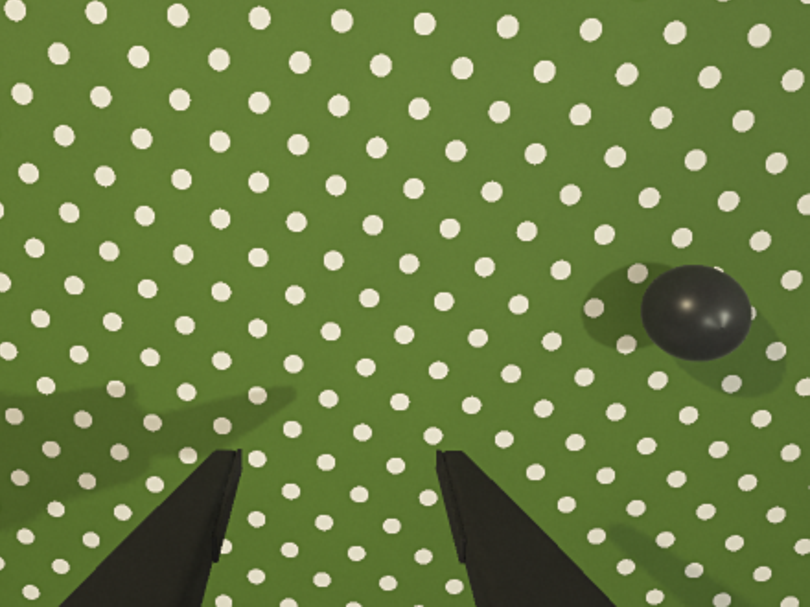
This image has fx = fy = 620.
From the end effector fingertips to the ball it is 4 in.
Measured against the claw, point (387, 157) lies right.
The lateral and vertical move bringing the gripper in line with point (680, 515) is 5 in to the right and 2 in down.
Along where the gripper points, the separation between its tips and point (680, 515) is 2 in.
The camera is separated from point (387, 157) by 7 in.
